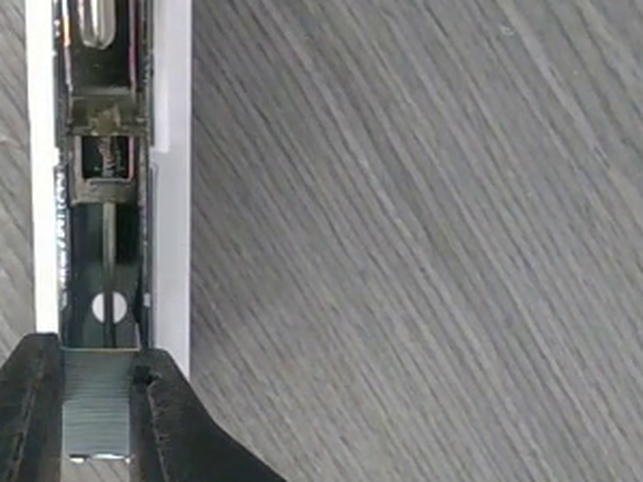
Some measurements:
Along the camera's viewing axis, the spot at 261,280 is 187 mm out.
Along the camera's viewing axis, the spot at 540,315 is 199 mm out.
Along the camera's viewing axis, the spot at 9,452 is 92 mm out.
Along the camera's viewing axis, the spot at 254,100 is 180 mm out.
Along the camera's viewing axis, the spot at 411,190 is 189 mm out.
Along the camera's viewing axis, the spot at 622,108 is 193 mm out.
From the lens, the spot at 22,140 is about 173 mm away.
